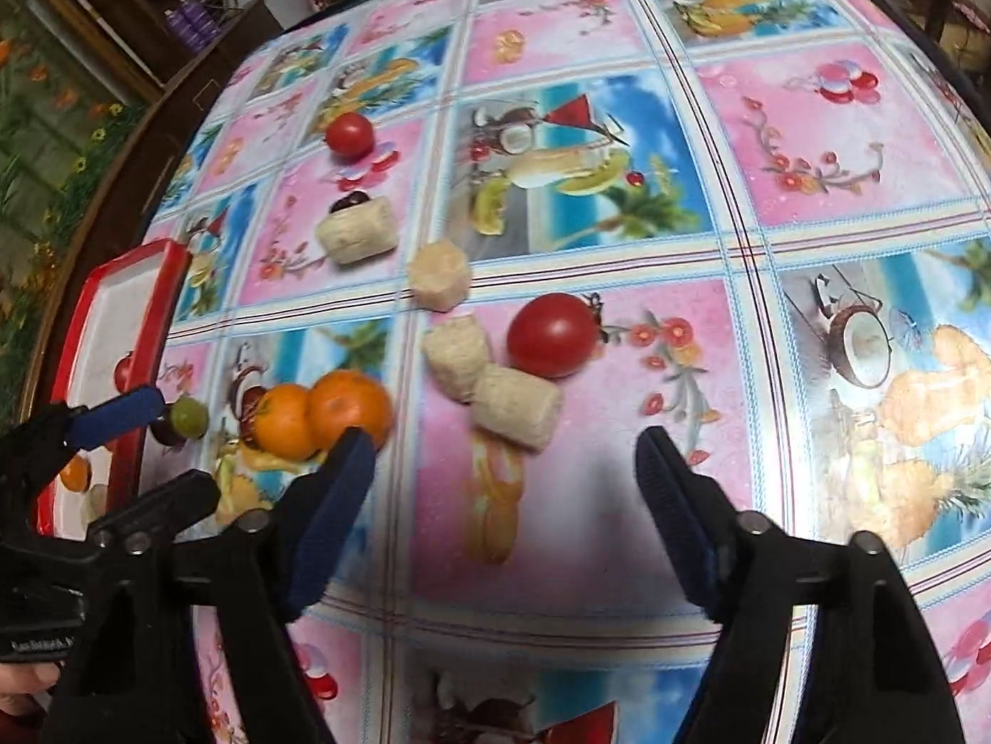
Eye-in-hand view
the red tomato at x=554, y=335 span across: 3.0 centimetres
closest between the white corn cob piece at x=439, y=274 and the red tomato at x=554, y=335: The red tomato
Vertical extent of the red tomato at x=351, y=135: 2.7 centimetres
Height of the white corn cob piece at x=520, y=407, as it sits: 2.3 centimetres
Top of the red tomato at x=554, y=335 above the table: 2.5 centimetres
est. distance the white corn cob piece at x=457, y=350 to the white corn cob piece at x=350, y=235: 9.1 centimetres
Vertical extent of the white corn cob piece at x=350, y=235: 2.8 centimetres
